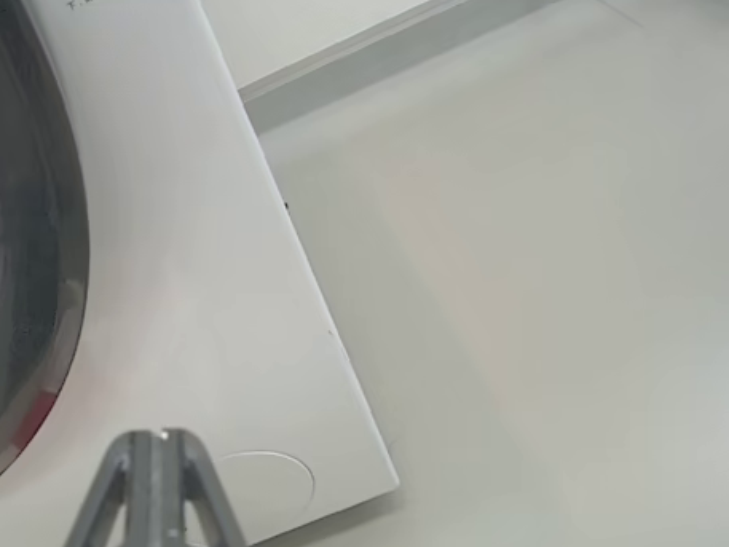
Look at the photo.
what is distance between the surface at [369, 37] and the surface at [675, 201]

Around 0.450 metres.

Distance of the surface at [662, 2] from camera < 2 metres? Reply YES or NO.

YES.

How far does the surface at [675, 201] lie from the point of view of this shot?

Around 0.801 metres.

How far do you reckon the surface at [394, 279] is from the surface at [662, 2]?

Around 0.500 metres.

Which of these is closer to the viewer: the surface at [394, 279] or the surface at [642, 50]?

The surface at [394, 279].

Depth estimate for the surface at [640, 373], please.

Around 0.662 metres.

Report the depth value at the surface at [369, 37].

Around 1.076 metres.

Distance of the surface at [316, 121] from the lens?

Around 1.135 metres.

